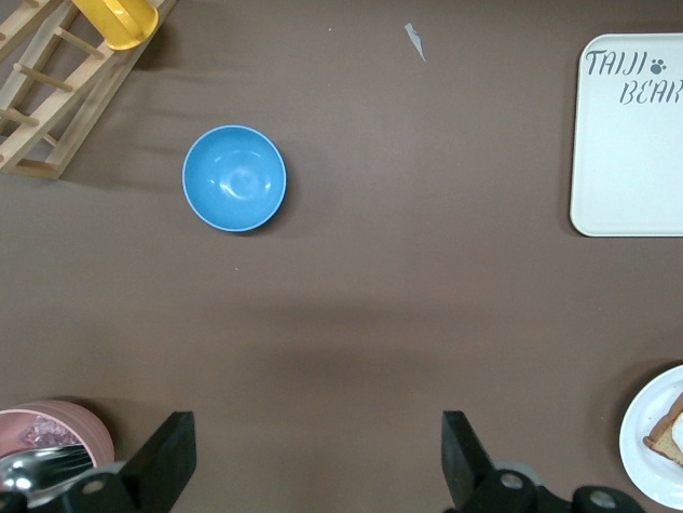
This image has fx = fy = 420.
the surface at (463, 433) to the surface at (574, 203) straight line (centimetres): 54.3
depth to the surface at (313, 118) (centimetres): 57.7
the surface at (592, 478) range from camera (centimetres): 61.5
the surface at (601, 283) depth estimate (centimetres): 58.5
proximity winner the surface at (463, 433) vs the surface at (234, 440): surface at (463, 433)
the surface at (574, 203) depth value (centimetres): 57.2
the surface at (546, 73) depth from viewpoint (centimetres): 55.9
